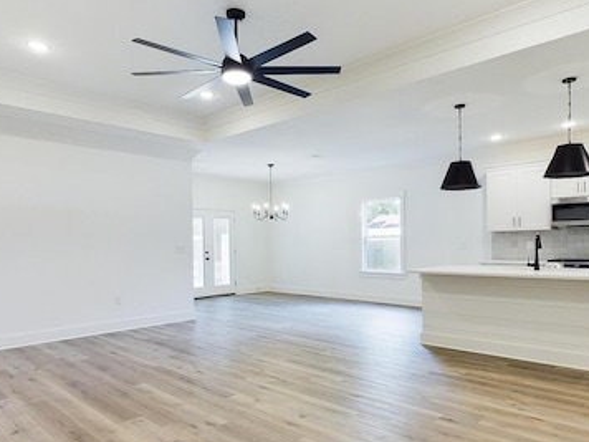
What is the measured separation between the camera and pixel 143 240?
6.71m

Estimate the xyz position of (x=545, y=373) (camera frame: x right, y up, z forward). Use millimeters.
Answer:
(2288, -1394, 4166)

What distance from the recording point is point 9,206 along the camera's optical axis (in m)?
5.49

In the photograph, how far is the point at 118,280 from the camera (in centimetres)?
644

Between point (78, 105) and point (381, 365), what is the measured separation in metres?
4.48

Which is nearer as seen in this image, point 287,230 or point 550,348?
point 550,348

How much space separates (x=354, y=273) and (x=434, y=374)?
17.8 feet

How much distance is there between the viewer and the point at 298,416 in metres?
3.26

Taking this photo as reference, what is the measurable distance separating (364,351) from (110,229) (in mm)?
3865

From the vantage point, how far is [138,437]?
2.93 meters

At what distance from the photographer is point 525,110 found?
17.6ft

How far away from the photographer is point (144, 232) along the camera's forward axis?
6.75 meters

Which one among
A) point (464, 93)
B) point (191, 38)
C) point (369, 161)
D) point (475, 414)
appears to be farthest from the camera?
point (369, 161)

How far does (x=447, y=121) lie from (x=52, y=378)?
522 cm

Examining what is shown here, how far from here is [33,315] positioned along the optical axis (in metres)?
5.62

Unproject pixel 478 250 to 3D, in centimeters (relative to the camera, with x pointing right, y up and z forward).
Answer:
(315, -51, 781)

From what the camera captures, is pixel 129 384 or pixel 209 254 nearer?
pixel 129 384

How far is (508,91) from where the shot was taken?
182 inches

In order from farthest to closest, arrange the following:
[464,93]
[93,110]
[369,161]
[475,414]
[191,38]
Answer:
[369,161] → [93,110] → [464,93] → [191,38] → [475,414]

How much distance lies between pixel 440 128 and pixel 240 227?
5772 millimetres

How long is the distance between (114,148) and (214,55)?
9.43 feet

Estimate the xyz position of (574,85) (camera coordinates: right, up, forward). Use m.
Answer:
(2.74, 1.33, 4.48)

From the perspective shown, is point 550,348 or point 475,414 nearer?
point 475,414
